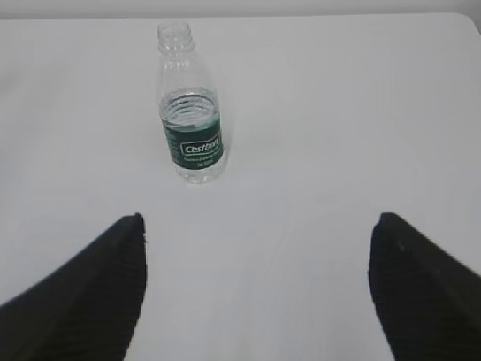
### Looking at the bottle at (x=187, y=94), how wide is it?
0.057 m

